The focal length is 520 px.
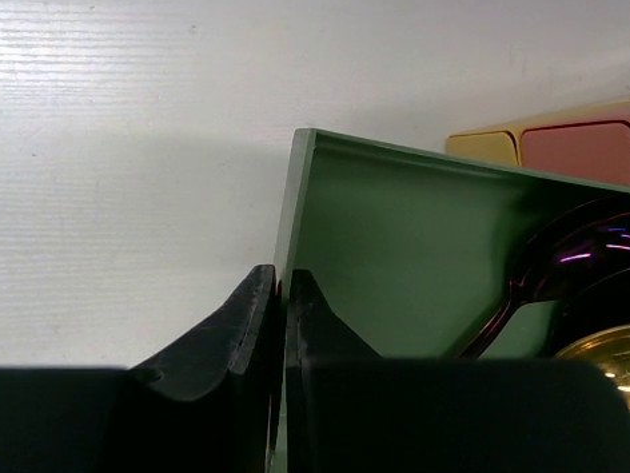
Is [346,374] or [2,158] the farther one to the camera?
[2,158]

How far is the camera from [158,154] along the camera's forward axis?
0.940 feet

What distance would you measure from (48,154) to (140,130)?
1.95 inches

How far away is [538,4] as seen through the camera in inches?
13.13

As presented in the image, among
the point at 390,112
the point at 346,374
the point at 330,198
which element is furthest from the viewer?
the point at 390,112

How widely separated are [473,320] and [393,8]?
0.203m

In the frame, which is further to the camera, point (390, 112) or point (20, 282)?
point (390, 112)

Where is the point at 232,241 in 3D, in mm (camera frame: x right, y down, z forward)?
(-48, 3, 305)

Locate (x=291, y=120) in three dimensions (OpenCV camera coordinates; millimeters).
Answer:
(-14, -67, 303)

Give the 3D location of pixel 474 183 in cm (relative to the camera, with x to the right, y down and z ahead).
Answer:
(5.5, -1.8, 18.1)

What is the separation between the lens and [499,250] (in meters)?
0.190

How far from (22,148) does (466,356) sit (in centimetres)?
24.0

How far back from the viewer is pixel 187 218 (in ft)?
0.972

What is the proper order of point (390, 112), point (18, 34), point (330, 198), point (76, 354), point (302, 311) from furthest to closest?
point (390, 112) > point (76, 354) > point (18, 34) > point (330, 198) > point (302, 311)

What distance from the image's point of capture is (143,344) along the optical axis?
300mm

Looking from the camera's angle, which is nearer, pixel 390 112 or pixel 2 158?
pixel 2 158

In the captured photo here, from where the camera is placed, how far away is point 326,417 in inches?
1.27

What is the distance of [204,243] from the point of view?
0.301 metres

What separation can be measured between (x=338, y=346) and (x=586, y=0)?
1.168 ft

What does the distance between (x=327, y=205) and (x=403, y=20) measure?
192 mm

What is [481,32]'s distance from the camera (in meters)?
0.326

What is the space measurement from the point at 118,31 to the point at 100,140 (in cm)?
5.9

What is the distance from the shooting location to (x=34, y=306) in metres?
0.281
